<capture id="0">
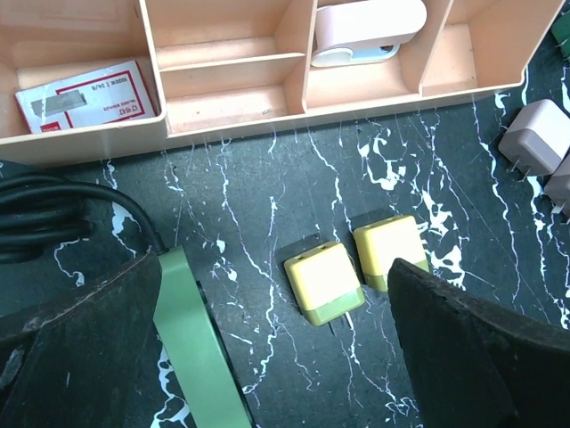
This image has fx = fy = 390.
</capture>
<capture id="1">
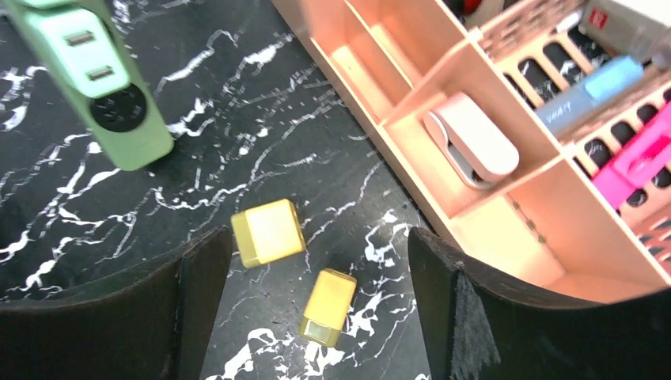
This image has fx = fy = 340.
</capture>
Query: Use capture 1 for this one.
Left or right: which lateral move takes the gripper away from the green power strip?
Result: right
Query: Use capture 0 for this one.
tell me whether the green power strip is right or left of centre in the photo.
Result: left
